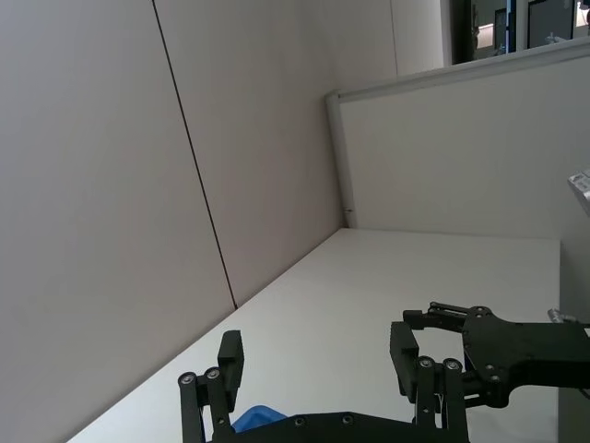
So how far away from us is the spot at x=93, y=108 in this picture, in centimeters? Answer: 45.6
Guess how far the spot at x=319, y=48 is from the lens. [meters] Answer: 0.852
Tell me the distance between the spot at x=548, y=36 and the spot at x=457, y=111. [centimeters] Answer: 131.6
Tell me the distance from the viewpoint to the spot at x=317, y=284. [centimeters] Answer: 69.8
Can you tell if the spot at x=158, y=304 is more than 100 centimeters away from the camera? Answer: no
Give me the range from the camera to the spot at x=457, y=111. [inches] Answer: 28.3
